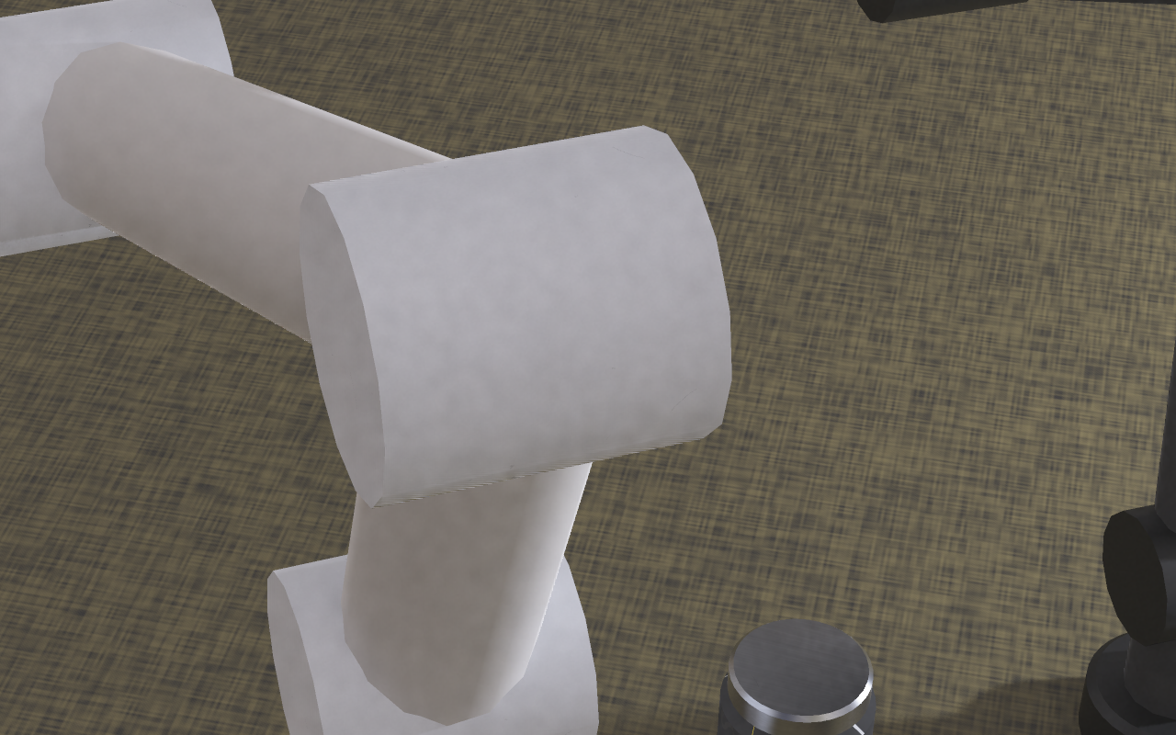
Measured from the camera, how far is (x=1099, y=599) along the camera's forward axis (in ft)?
4.398

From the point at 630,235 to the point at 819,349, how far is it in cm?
74.7

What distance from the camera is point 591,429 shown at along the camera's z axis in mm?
773

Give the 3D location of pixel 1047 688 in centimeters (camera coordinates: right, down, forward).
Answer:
(22.7, 15.9, 129.0)

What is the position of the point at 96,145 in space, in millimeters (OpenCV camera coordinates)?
(-190, -86, 1006)

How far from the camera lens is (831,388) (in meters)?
1.471

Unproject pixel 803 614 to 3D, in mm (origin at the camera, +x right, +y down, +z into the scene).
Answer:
(110, 126, 1328)

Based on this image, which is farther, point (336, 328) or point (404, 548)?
point (404, 548)

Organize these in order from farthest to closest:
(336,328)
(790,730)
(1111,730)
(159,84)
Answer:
(1111,730)
(790,730)
(159,84)
(336,328)

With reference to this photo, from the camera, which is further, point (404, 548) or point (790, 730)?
point (790, 730)

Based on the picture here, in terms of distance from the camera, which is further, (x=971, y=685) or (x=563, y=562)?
(x=971, y=685)

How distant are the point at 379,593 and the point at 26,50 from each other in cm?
30.4

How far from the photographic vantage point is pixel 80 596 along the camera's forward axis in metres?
1.328

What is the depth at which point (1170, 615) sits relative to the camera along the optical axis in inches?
45.84

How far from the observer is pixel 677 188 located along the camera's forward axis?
77.1 cm

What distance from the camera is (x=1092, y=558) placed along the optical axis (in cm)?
136.5

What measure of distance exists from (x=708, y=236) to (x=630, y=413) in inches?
2.26

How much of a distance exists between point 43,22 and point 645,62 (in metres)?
0.707

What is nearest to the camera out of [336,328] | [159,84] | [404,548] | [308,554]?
[336,328]

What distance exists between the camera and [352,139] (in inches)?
34.44

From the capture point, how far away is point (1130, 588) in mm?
1195

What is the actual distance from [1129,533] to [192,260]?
0.474 m

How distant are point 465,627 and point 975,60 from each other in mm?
939
